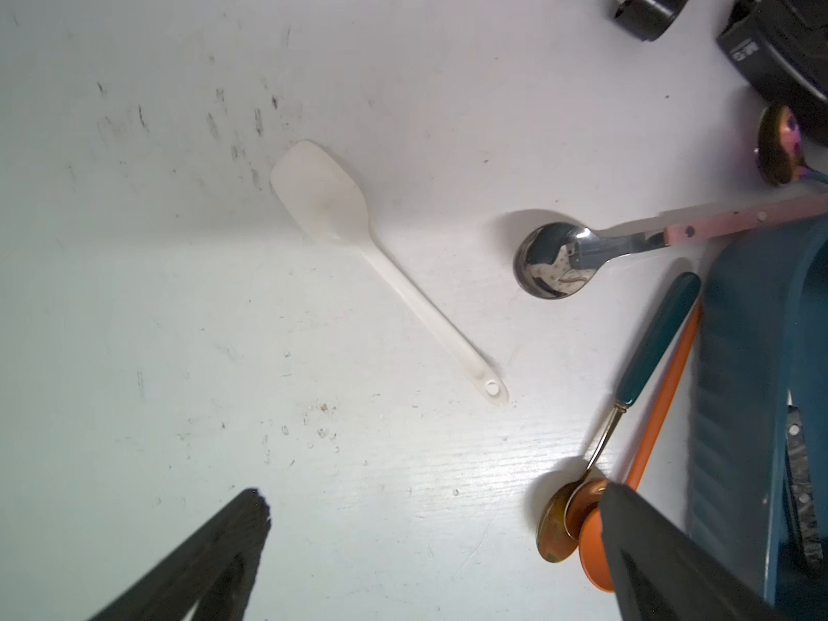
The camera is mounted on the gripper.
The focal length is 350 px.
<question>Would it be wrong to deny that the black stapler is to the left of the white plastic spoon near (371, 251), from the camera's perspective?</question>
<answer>No.</answer>
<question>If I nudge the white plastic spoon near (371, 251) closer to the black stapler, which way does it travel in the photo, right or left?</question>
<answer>Right.</answer>
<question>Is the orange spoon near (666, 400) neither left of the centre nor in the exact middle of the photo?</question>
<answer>Yes.</answer>
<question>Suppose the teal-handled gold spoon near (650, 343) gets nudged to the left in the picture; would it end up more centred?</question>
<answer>Yes.</answer>
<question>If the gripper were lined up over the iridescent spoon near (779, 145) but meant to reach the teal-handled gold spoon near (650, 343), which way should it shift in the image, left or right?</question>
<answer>Left.</answer>
